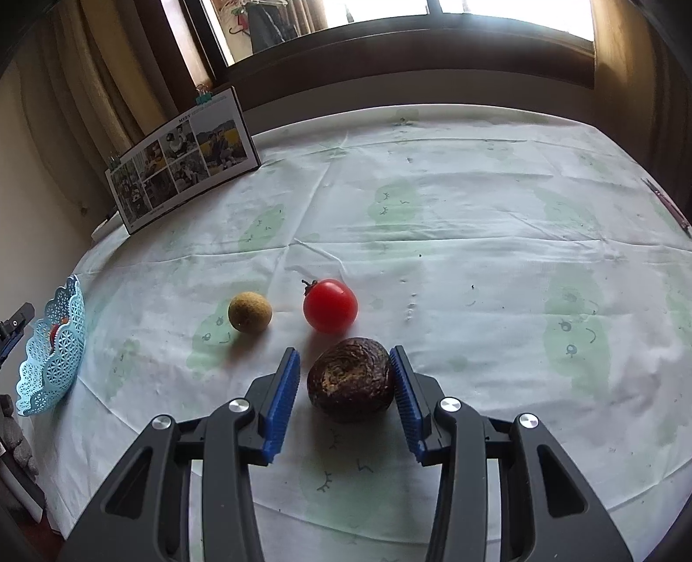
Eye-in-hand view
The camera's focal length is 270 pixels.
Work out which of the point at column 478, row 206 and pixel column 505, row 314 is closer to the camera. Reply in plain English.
Of pixel column 505, row 314 and the point at column 478, row 206, the one nearer the lens is pixel column 505, row 314.
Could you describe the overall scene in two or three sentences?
A gripper reaches over a table covered with a pale cloth, where a few small round items sit near its jaws. A board of photos stands at the back left and a basket is at the left edge. Behind the table are a window and curtains.
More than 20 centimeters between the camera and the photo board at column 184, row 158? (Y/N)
Y.
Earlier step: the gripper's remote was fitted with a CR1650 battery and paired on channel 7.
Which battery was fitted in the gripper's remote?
The remote was fitted with a CR1650 battery.
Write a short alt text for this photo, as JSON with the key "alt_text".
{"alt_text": "A gripper's two jaws on either side of a dark round object on a cloth-covered table, with a small red tomato and a tan ball nearby."}
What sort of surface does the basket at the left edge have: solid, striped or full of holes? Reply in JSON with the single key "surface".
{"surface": "full of holes"}
